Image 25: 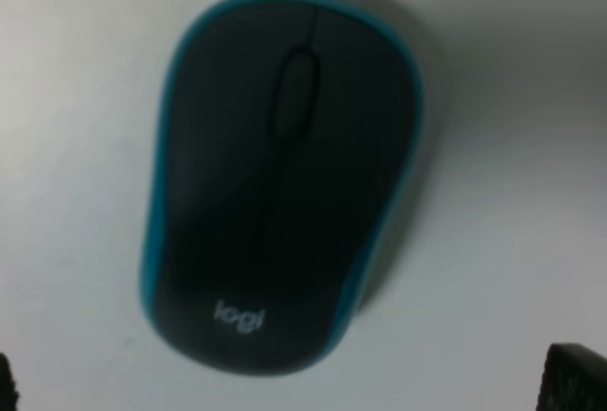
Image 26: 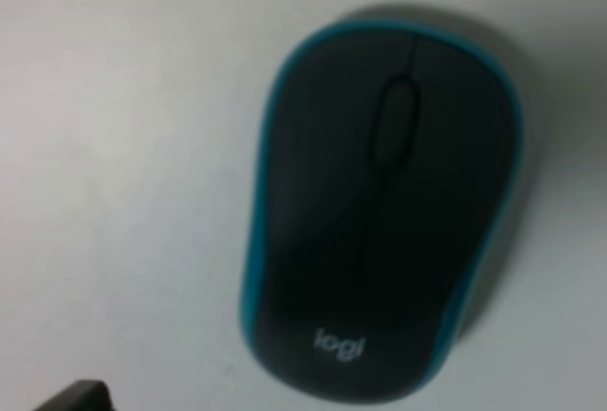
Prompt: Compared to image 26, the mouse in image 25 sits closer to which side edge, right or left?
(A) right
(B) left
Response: (B) left

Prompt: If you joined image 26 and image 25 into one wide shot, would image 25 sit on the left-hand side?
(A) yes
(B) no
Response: (B) no

